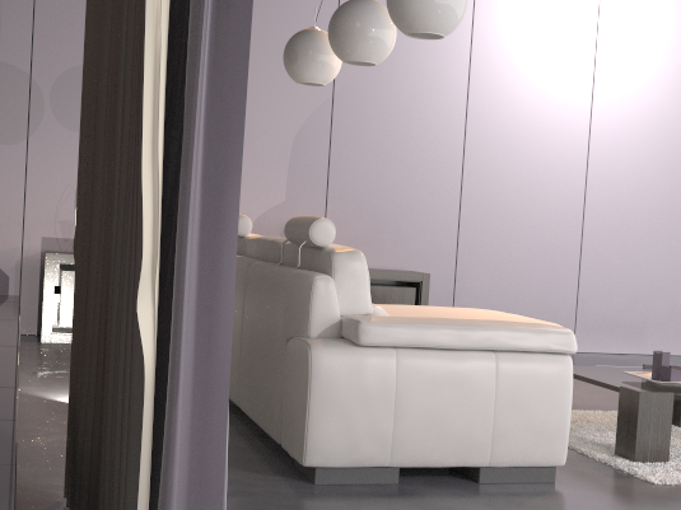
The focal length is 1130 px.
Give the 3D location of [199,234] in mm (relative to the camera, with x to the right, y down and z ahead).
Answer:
(-236, -34, 1900)

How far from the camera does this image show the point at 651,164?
28.1 ft

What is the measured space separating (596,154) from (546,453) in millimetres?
5034

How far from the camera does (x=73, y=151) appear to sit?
24.4 feet

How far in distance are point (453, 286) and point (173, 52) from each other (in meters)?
6.02

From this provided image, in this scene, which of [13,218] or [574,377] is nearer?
[574,377]

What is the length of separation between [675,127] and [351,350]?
5.77 meters

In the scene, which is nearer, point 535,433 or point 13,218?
point 535,433

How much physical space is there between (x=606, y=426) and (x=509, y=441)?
1.43 metres

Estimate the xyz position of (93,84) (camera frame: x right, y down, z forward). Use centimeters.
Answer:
(-61, -42, 284)

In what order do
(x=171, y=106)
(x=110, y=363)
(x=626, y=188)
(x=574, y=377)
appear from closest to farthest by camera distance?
(x=110, y=363) < (x=171, y=106) < (x=574, y=377) < (x=626, y=188)

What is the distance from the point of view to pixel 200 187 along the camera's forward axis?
1.90 meters

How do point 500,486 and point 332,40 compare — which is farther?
point 332,40

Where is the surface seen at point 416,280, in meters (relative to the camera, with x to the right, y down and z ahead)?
(0.52, 0.17, 7.66)

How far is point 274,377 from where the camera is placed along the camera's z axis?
156 inches

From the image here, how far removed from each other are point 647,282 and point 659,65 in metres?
1.66

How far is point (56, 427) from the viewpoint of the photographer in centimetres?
429

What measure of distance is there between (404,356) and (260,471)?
62cm

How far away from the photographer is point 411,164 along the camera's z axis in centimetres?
804

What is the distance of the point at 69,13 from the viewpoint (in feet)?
24.2

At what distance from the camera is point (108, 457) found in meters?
1.81

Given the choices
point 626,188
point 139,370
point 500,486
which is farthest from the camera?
point 626,188

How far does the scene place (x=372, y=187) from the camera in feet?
26.2
